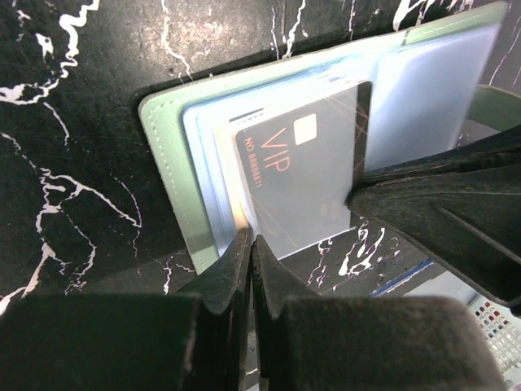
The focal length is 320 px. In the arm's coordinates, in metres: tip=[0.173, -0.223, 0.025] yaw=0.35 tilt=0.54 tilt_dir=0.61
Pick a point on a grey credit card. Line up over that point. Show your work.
Grey credit card: pixel (303, 155)
Where the gripper would land: (240, 223)
Offset right in the picture ≈ 0.024 m
Offset up in the picture ≈ 0.039 m
Picture right, in the arm's axes = (cos(yaw), sin(yaw)) = (cos(0.35), sin(0.35)) = (0.939, 0.343)
Picture up, in the arm's axes = (-sin(yaw), cos(yaw)) = (-0.343, 0.939)
Move = offset right × picture right + offset up × picture up = 0.024 × (0.939, 0.343) + 0.039 × (-0.343, 0.939) = (0.009, 0.045) m
New position = tip + move = (0.173, -0.223) + (0.009, 0.045) = (0.182, -0.178) m
Length of the move = √(0.009² + 0.045²) = 0.046 m
Already lined up (within 0.02 m)? 0.046 ≥ 0.02, so no
